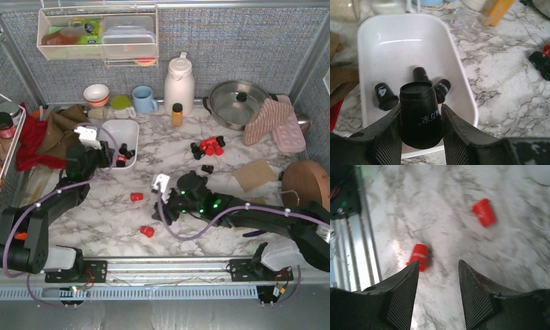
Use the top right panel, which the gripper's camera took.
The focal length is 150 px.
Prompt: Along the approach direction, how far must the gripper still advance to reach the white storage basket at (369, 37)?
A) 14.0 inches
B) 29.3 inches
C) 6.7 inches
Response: C

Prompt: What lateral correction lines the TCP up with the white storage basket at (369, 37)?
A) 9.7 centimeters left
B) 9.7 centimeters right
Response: A

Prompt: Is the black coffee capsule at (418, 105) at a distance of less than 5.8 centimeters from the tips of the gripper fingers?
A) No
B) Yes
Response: B

